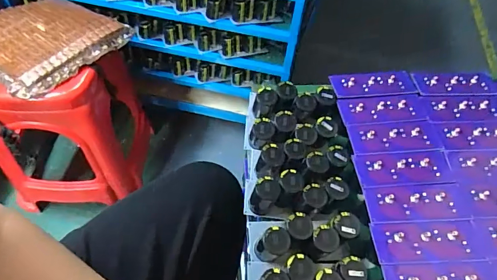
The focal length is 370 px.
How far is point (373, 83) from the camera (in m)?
0.610
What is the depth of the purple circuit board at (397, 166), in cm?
52.8
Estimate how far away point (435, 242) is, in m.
0.463
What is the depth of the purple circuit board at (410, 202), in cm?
49.7
